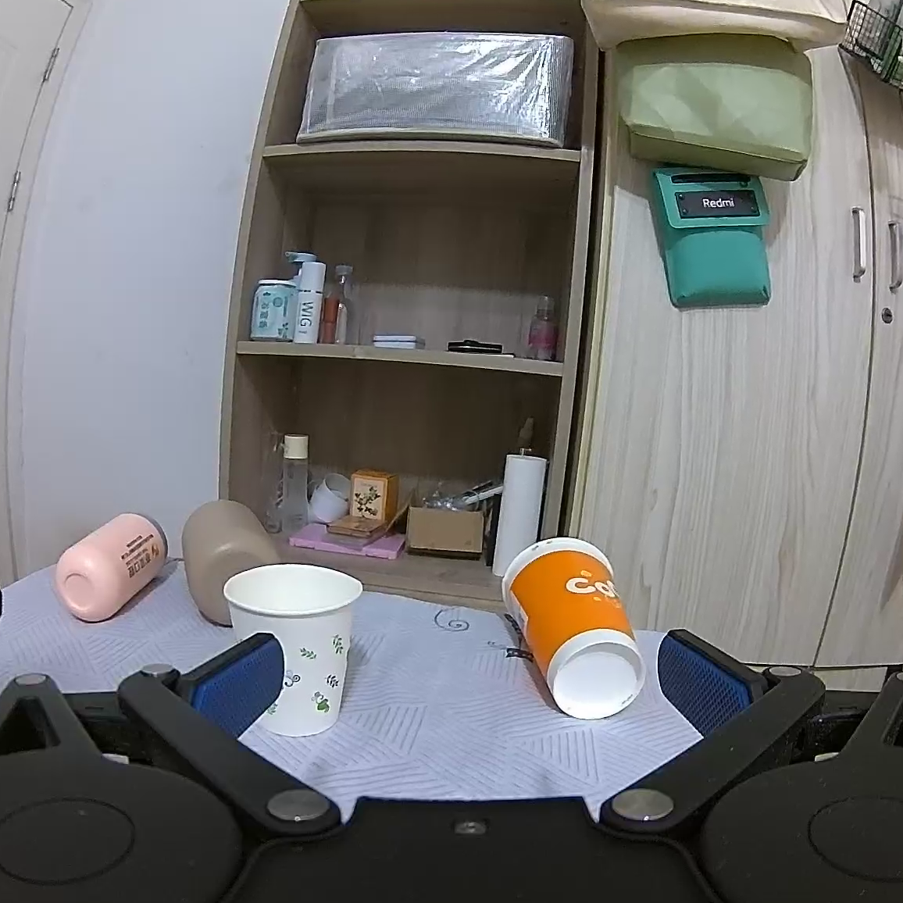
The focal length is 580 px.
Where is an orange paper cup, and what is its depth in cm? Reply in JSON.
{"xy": [573, 628], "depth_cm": 34.5}
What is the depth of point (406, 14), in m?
0.69
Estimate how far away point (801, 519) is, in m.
0.67
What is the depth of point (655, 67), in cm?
50.9
